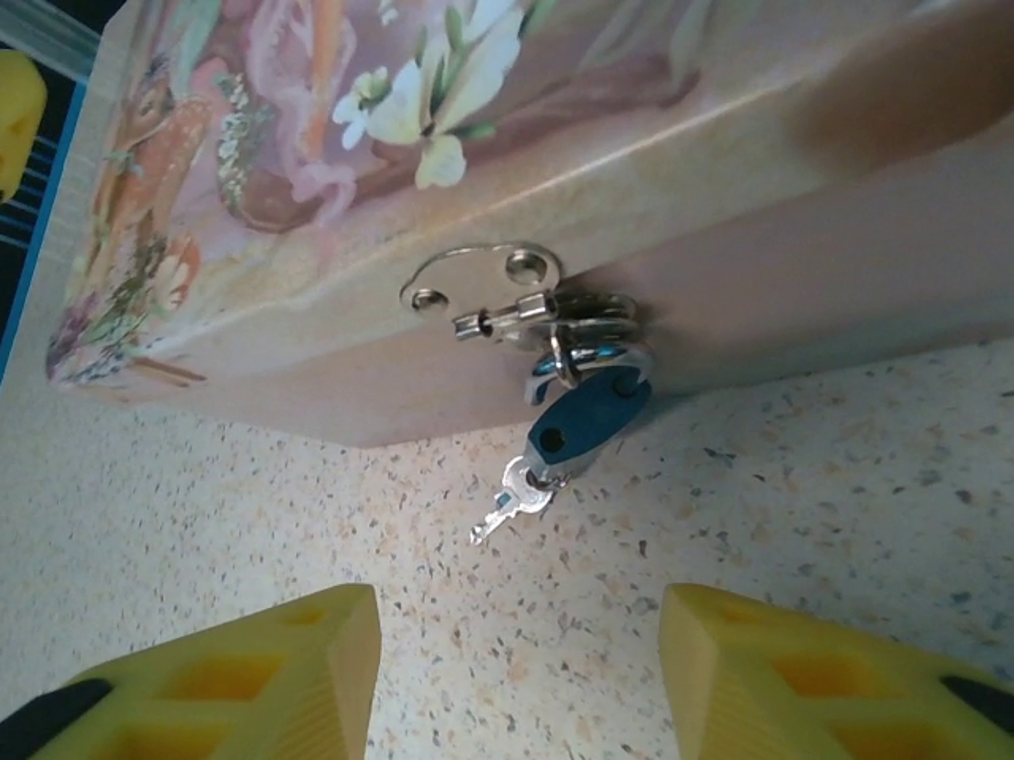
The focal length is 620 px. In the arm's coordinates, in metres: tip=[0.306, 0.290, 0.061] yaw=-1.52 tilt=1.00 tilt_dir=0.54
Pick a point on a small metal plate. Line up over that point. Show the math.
Small metal plate: at (466, 281)
Where the gripper would land: (659, 618)
Offset right in the picture ≈ 0.013 m (measured in the arm's xy plane; from this camera angle, the point appears left of the landing spot)
Offset up in the picture ≈ 0.040 m
Picture right, in the arm's axes = (cos(yaw), sin(yaw)) = (cos(-1.52), sin(-1.52)) = (0.051, -0.999)
Picture up, in the arm's axes = (-sin(yaw), cos(yaw)) = (0.999, 0.051)
Move = offset right * picture right + offset up * picture up = 0.013 * (0.051, -0.999) + 0.040 * (0.999, 0.051) = (0.041, -0.011) m
Target = tip + move = (0.306, 0.290) + (0.041, -0.011) = (0.347, 0.279) m
Distance to move = sqrt(0.041^2 + (-0.011)^2) = 0.042 m
Already lined up (within 0.02 m)? 0.042 >= 0.02, so no
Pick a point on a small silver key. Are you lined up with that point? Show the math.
Small silver key: at (518, 497)
Where the gripper would land: (659, 618)
Offset right in the picture ≈ -0.035 m
Offset up in the picture ≈ 0.030 m
Picture right, in the arm's axes = (cos(yaw), sin(yaw)) = (cos(-1.52), sin(-1.52)) = (0.051, -0.999)
Picture up, in the arm's axes = (-sin(yaw), cos(yaw)) = (0.999, 0.051)
Move = offset right * picture right + offset up * picture up = -0.035 * (0.051, -0.999) + 0.030 * (0.999, 0.051) = (0.028, 0.036) m
Target = tip + move = (0.306, 0.290) + (0.028, 0.036) = (0.334, 0.326) m
Distance to move = sqrt(0.028^2 + 0.036^2) = 0.046 m
Lined up (within 0.02 m)? 0.046 >= 0.02, so no
